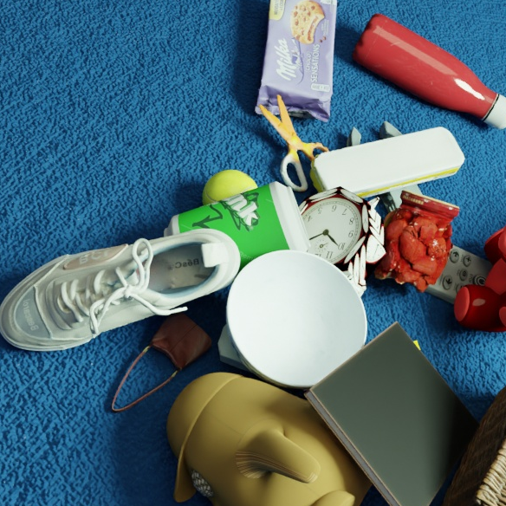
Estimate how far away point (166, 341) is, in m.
0.792
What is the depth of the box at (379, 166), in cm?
99.3
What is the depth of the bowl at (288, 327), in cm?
81.0
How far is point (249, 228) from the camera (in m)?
0.801
